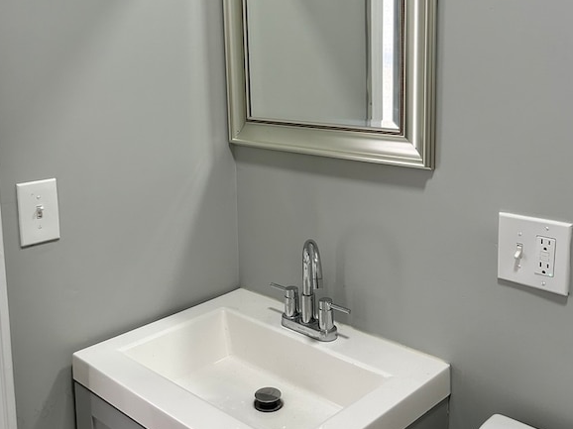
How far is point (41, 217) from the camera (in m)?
1.209
